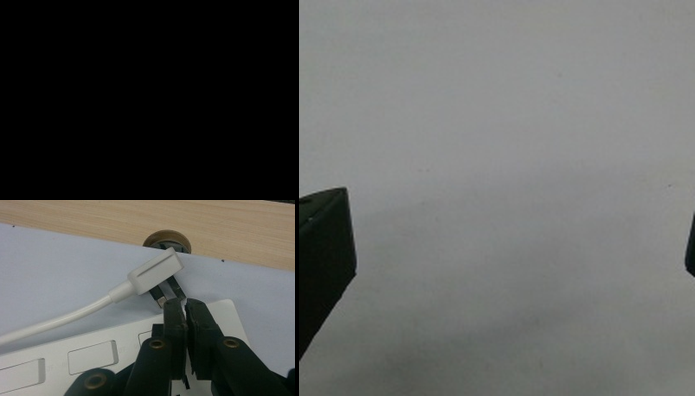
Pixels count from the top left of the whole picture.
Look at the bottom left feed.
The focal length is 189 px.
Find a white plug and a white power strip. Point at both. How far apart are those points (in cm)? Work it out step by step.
White plug: pixel (156, 273), depth ≈ 11.9 cm
White power strip: pixel (90, 357), depth ≈ 11.1 cm
Difference across the image ≈ 6.4 cm
Depth difference = 11.9 − 11.1 = 0.8 cm
Straight-line distance = √(difference across the image² + depth difference²) = √(6.4² + 0.8²) = 6.4 cm
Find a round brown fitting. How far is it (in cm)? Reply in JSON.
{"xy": [167, 240], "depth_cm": 19.4}
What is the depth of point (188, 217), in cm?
20.2
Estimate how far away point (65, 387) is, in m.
0.107
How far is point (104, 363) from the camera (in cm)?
11.0
